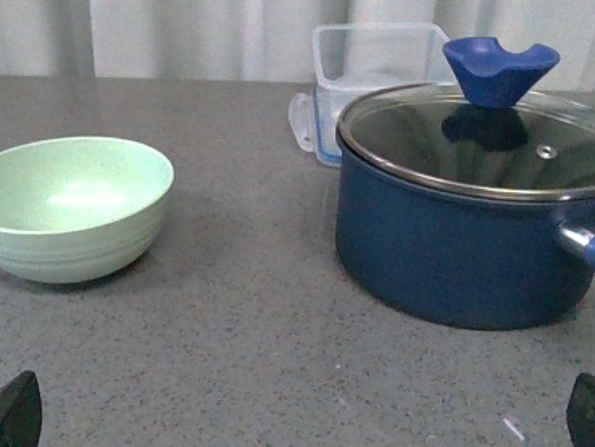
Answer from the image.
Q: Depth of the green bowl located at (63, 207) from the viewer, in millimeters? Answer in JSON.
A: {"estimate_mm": 442}
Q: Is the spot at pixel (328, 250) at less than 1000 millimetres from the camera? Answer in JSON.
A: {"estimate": true}
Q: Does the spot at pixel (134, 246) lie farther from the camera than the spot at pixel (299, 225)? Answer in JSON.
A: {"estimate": false}
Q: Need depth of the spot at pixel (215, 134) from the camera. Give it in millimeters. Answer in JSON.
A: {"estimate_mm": 615}
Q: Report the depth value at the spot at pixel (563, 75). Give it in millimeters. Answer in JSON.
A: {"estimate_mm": 769}
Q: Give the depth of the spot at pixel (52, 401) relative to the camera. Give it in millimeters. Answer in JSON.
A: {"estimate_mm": 299}
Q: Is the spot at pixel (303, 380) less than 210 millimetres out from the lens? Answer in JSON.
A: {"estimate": false}
